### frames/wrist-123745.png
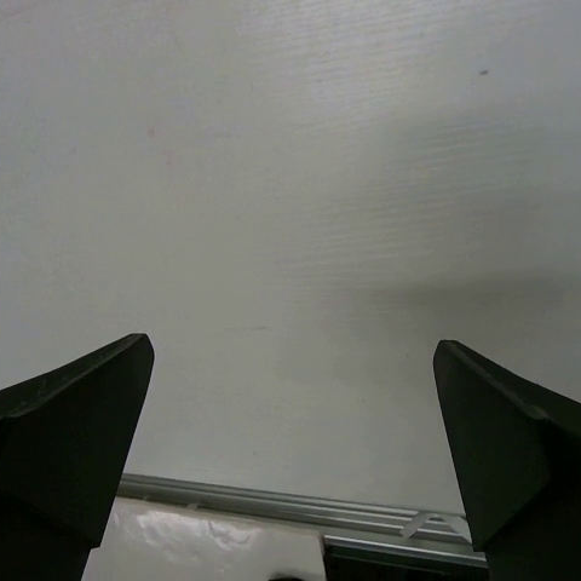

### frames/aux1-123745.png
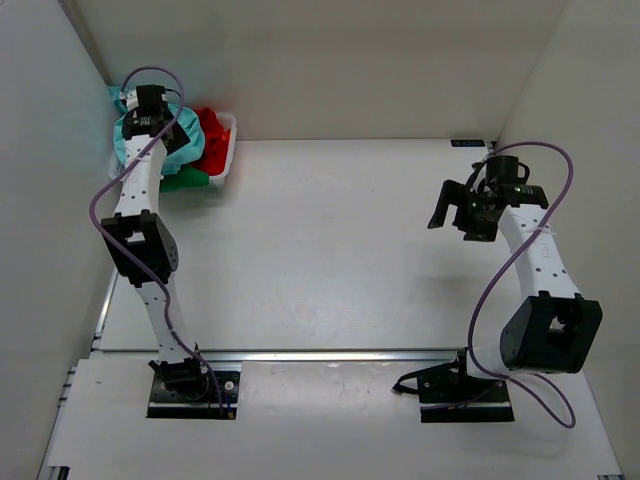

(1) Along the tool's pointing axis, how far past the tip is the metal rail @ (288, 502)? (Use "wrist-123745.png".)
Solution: 3.9 centimetres.
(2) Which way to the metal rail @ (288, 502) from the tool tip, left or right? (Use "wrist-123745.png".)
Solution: Left.
